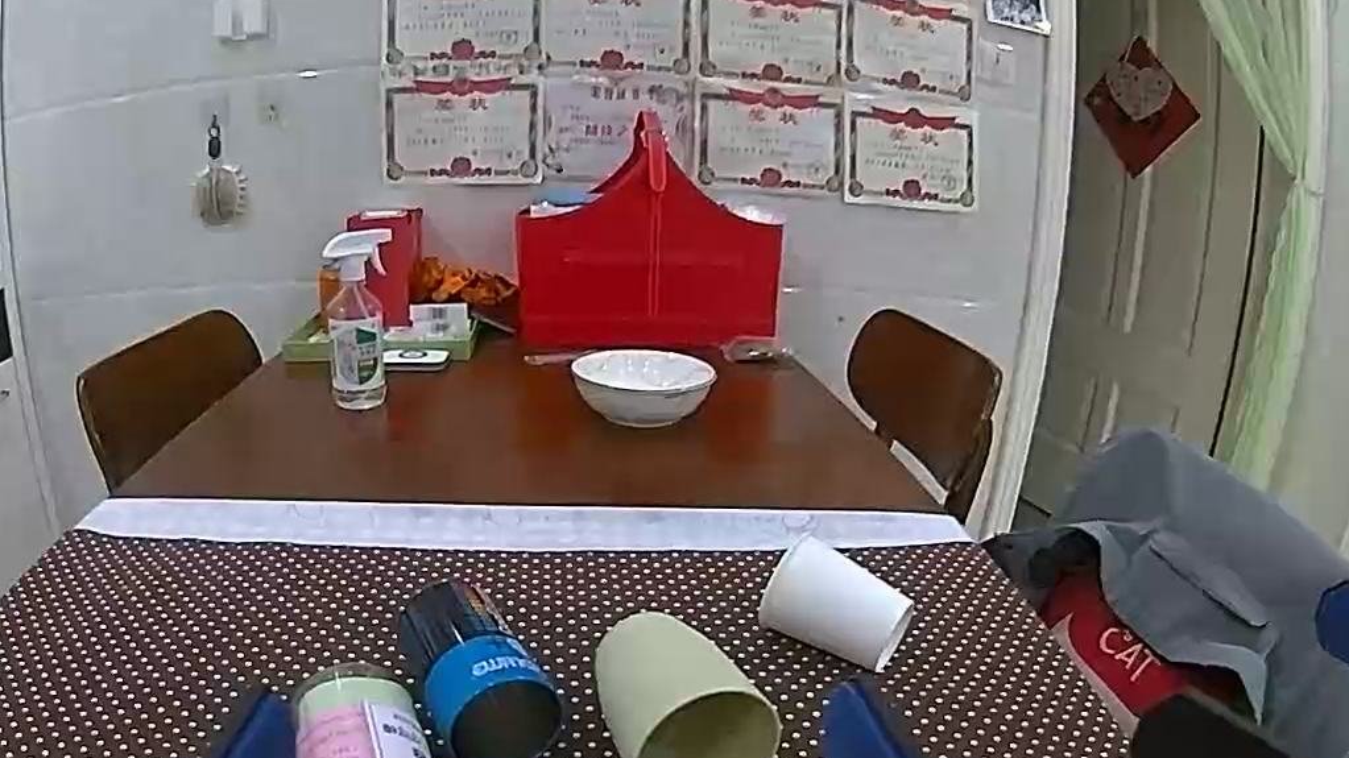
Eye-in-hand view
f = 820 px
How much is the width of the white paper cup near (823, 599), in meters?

roughly 0.059 meters

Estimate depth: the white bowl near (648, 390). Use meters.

About 0.873 meters.

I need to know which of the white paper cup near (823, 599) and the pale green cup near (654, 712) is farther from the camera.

It's the white paper cup.

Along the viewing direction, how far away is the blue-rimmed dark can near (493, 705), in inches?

Depth: 16.3 inches.

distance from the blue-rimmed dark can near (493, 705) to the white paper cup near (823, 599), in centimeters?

They're about 22.3 centimeters apart.

